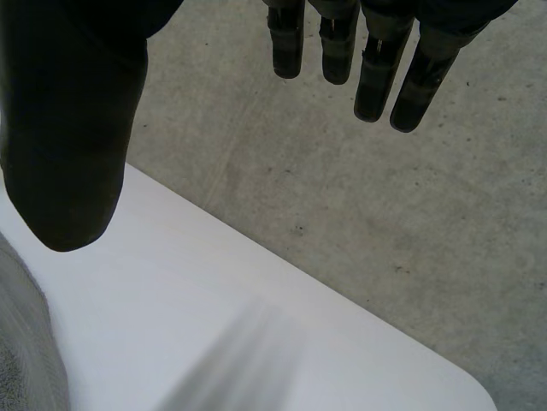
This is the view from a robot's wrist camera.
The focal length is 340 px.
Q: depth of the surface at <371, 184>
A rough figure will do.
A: 25 inches.
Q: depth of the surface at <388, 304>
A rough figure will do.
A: 26 inches.
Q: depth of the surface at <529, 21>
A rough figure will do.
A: 20 inches.
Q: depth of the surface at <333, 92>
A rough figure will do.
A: 25 inches.
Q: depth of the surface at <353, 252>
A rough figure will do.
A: 26 inches.
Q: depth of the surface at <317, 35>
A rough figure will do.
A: 24 inches.
